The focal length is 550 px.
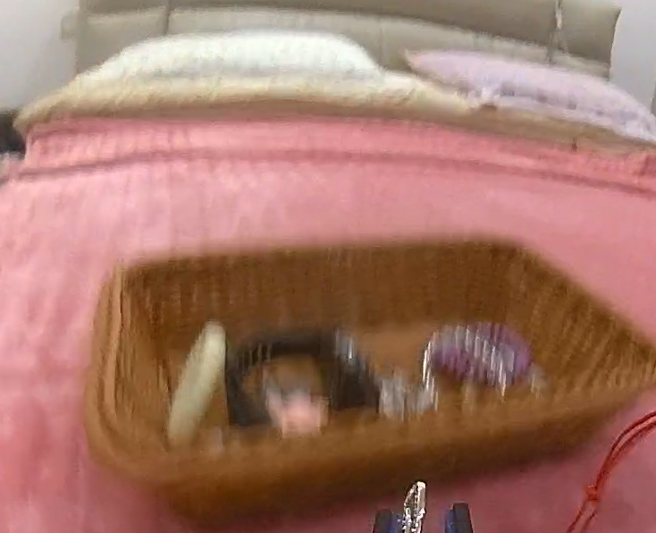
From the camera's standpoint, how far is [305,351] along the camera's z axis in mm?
259

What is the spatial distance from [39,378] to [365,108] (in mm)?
1007

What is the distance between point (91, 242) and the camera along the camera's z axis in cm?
53.4

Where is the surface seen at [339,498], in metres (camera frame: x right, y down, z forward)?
(0.003, 0.103, 0.232)

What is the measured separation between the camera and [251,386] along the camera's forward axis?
24.1 cm

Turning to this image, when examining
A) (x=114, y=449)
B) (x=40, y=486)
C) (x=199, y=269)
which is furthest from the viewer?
(x=199, y=269)

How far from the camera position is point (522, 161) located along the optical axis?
112.7 cm

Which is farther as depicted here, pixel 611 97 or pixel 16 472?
pixel 611 97

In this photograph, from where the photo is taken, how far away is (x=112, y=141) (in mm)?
981

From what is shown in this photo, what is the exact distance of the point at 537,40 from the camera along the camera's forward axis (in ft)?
5.89

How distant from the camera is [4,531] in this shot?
197mm

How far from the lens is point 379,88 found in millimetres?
1214

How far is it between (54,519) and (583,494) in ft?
0.84

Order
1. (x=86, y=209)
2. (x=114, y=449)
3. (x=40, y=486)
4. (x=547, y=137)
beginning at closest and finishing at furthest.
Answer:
1. (x=114, y=449)
2. (x=40, y=486)
3. (x=86, y=209)
4. (x=547, y=137)

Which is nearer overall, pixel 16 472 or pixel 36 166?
pixel 16 472

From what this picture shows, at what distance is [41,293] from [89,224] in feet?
0.63

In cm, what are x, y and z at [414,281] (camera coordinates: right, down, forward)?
(5.9, 1.0, 37.5)

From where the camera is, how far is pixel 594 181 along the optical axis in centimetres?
112.3

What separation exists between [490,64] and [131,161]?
0.96 m

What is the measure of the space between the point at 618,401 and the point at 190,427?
195 mm

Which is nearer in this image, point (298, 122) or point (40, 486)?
point (40, 486)

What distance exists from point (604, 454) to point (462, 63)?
4.312ft

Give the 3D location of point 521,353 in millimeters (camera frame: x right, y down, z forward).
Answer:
(111, 48, 301)
